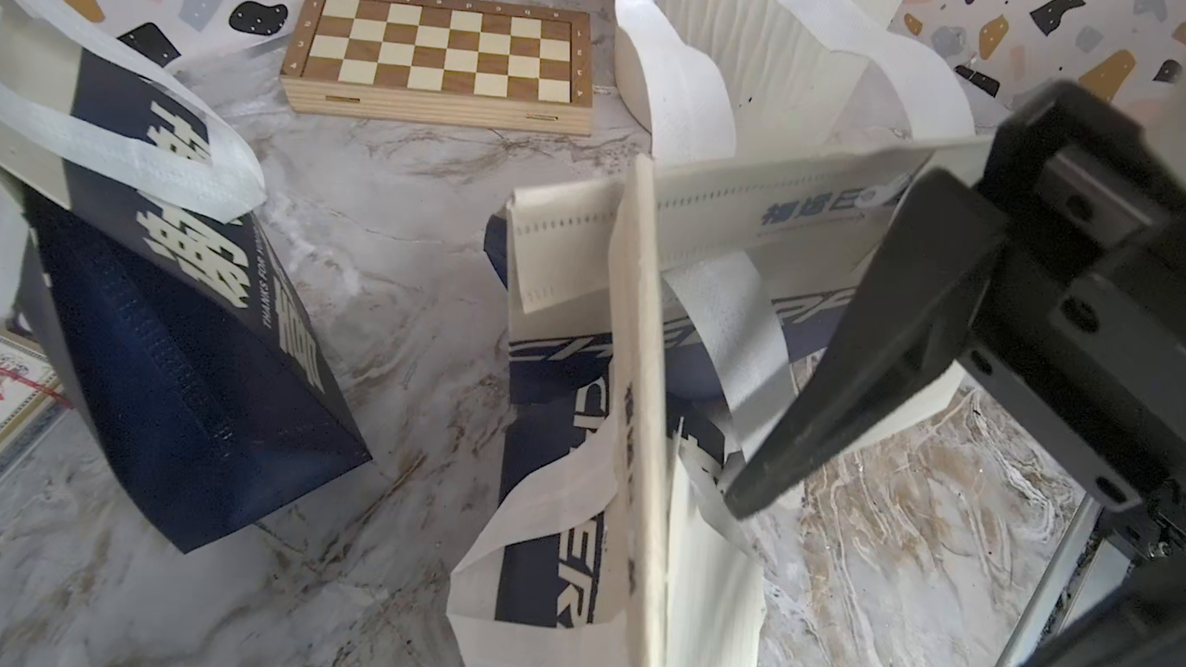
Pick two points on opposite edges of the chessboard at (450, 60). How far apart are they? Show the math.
True span: about 23.4 cm
Endpoints: (289, 44), (591, 75)
Span in pixels = sqrt((591 - 289)^2 + (75 - 44)^2) = 304 px
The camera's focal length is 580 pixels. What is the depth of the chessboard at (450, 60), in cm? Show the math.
Distance = focal length * true span / span in pixels = 580 * 23.4 / 304 = 44.6 cm
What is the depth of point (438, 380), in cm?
38.1
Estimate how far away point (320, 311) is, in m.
0.39
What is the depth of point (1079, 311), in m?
0.12
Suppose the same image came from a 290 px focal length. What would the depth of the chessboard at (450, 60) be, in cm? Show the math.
Distance = focal length * true span / span in pixels = 290 * 23.4 / 304 = 22.3 cm
